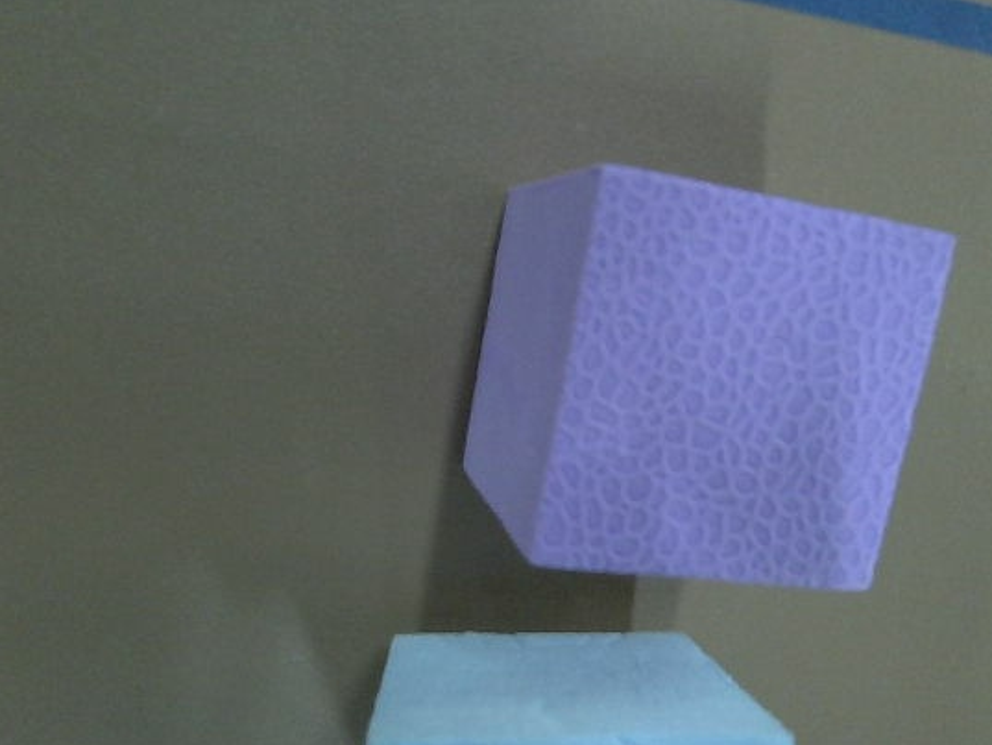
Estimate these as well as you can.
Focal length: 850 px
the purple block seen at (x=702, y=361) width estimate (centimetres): 8
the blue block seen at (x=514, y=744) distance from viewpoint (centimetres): 12
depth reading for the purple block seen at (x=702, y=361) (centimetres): 13
